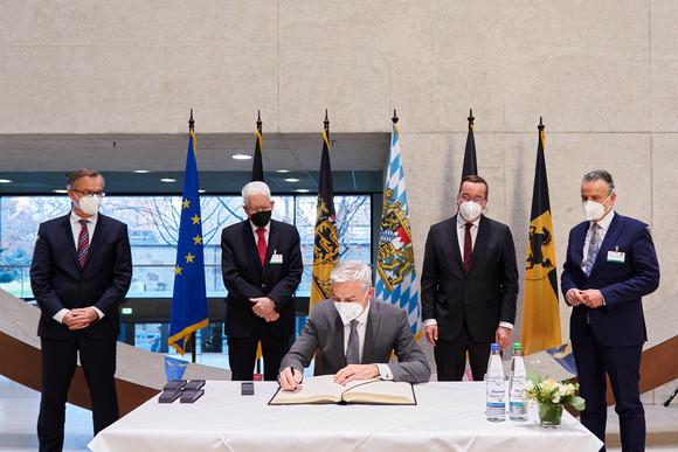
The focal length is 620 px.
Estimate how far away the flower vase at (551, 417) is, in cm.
184.5
